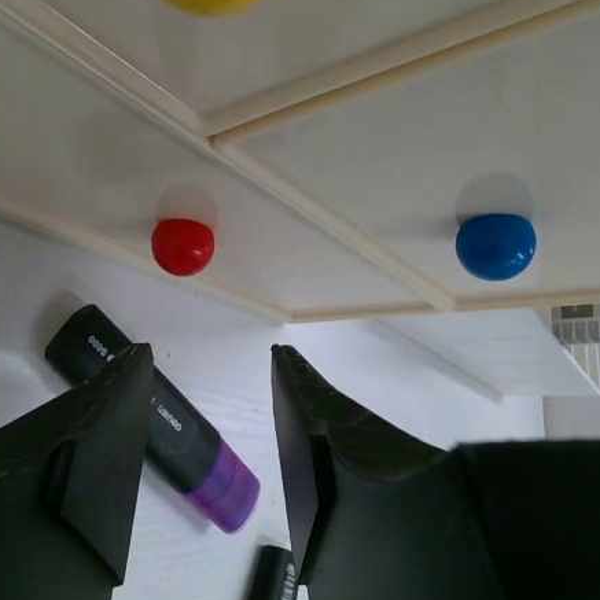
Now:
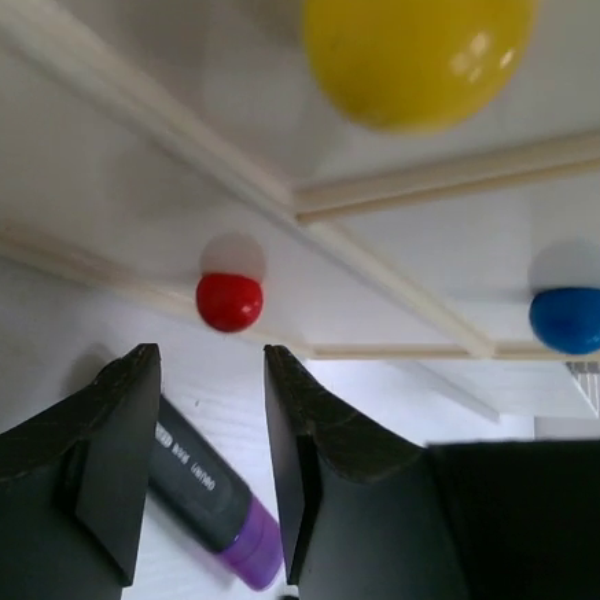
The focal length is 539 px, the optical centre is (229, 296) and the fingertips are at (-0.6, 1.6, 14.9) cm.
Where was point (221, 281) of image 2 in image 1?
[174, 227]
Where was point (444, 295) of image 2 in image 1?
[380, 233]
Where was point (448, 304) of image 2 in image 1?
[389, 244]
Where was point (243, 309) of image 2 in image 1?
[195, 253]
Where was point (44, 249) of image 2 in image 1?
[6, 198]
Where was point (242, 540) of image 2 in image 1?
[211, 481]
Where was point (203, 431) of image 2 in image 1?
[172, 378]
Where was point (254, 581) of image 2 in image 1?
[226, 523]
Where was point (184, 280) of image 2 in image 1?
[143, 231]
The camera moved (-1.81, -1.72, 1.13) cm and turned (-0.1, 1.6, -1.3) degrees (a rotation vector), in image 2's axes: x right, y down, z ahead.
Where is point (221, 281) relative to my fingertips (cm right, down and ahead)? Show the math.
Same point in image 1: (174, 227)
Lens distortion: small
Corrected for the turn = (174, 227) rotated by (0.1, -1.6, 1.3) degrees = (160, 224)
Shift in x = 160 − 221 = -61 px
Pixels from centre = 160 − 229 = -69 px
Depth = (focal length × move right − pixels from centre × move ahead) / shift = (539 × (-1.81) − (-69) × 1.13) / (-61) = (-975.59 − (-77.97)) / (-61) = -897.62 / (-61) = 14.7 cm
Right of the camera = (x − centre x) × depth / focal length = (221 − 229) × 14.7 / 539 = -0.2 cm
Down from the camera = (y − centre y) × depth / focal length = (281 − 296) × 14.7 / 539 = -0.4 cm
From the fingertips = (right, down, depth) − fingertips = (-0.2, -0.4, 14.7) − (-0.6, 1.6, 14.9) = (0.4, -2.0, -0.2) cm
Between the fingers? maybe
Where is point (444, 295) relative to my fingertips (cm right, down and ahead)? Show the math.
Same point in image 1: (380, 233)
Lens distortion: small
Corrected for the turn = (380, 233) rotated by (0.1, -1.6, 1.3) degrees = (365, 236)
Shift in x = 365 − 444 = -79 px
Pixels from centre = 365 − 229 = 136 px
Depth = (focal length × move right − pixels from centre × move ahead) / shift = (539 × (-1.81) − 136 × 1.13) / (-79) = (-975.59 − 153.68) / (-79) = -1129.27 / (-79) = 14.3 cm
Right of the camera = (x − centre x) × depth / focal length = (444 − 229) × 14.3 / 539 = 5.7 cm
Down from the camera = (y − centre y) × depth / focal length = (295 − 296) × 14.3 / 539 = 0.0 cm
From the fingertips = (right, down, depth) − fingertips = (5.7, 0.0, 14.3) − (-0.6, 1.6, 14.9) = (6.3, -1.6, -0.6) cm
Between the fingers? no
